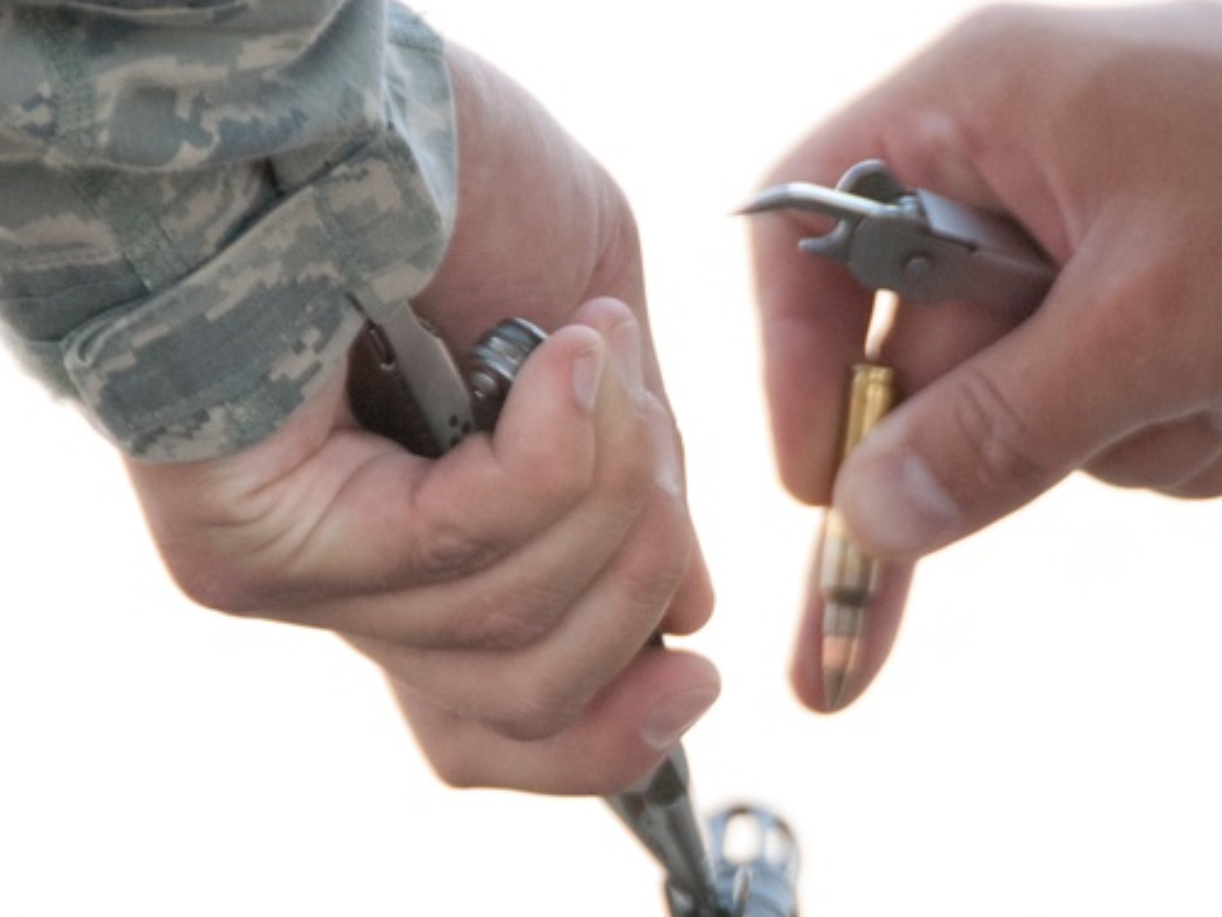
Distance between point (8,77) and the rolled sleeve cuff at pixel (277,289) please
Around 3.0 inches, point to point.
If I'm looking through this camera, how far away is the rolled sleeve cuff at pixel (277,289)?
Looks like 28.8 inches.
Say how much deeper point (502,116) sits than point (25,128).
My estimate is 5.1 inches.
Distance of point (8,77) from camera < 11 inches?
Nope.
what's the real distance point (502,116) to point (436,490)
It comes to 3.7 inches.
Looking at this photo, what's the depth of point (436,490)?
It's 29.5 inches away.
